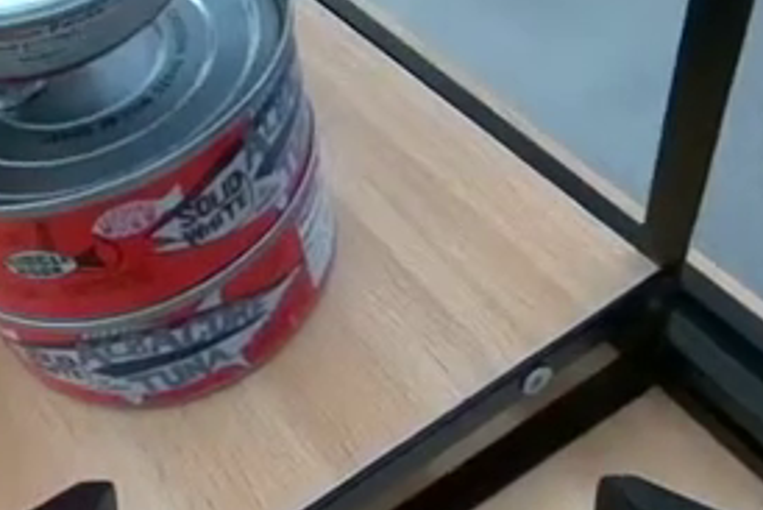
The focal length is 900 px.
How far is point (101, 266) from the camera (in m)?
0.17
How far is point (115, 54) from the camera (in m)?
0.17
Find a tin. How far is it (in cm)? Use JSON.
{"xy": [87, 199], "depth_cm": 15.4}
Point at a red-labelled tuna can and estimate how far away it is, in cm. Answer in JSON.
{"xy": [148, 358], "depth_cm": 18.6}
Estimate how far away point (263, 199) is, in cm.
17.4
